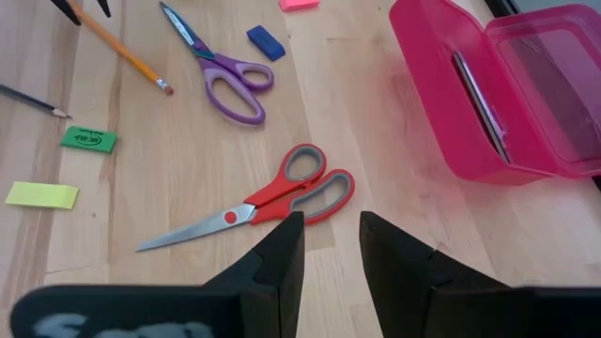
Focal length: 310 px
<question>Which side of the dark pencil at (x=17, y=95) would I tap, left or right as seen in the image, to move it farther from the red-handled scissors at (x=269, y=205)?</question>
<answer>right</answer>
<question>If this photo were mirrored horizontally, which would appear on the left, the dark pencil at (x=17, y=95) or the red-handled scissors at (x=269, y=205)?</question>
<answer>the red-handled scissors</answer>
